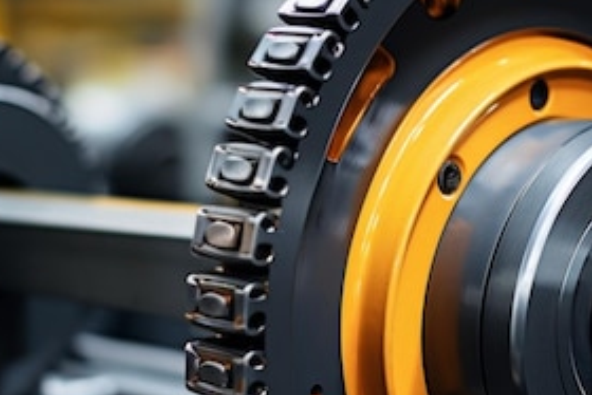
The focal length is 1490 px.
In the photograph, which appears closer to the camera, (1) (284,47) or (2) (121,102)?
(1) (284,47)

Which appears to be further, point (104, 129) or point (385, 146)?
point (104, 129)

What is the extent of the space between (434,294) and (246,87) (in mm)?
198

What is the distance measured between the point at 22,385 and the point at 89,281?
1.15 feet

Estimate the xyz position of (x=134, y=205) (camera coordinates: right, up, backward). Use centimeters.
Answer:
(-15, -1, -140)

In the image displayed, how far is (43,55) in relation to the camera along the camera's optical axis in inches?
293

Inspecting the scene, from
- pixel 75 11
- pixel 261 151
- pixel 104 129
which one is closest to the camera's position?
pixel 261 151

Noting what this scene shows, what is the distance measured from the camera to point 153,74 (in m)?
7.44

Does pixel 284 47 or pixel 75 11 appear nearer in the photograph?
pixel 284 47

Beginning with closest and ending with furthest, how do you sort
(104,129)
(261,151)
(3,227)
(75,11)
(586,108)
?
(261,151), (586,108), (3,227), (104,129), (75,11)

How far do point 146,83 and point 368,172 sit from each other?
6.33 meters

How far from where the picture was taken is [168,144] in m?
2.97

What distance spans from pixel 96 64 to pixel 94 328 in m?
5.42

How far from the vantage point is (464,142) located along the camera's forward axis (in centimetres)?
105

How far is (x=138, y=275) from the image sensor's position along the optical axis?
130 centimetres

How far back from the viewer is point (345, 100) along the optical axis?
3.10ft

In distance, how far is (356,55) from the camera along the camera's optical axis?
95 cm

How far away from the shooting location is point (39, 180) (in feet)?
5.33

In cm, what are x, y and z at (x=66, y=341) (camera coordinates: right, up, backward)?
(-25, -16, -165)

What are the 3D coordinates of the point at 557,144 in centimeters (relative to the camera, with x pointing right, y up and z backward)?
(18, 4, -105)

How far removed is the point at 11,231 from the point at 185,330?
745mm

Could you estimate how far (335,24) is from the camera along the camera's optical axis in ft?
3.07

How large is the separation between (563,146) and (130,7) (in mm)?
6609
